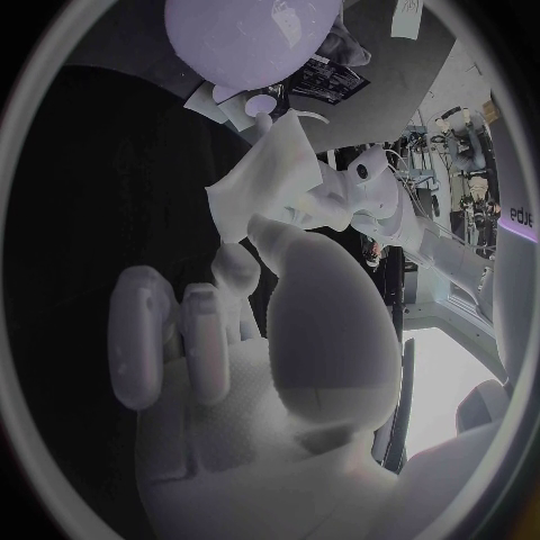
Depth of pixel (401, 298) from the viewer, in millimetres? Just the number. 511
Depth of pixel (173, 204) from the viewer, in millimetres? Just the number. 521
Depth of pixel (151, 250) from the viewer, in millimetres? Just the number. 445
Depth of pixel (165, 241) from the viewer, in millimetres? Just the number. 497
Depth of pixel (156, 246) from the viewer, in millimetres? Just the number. 464
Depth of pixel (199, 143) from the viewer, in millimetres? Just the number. 612
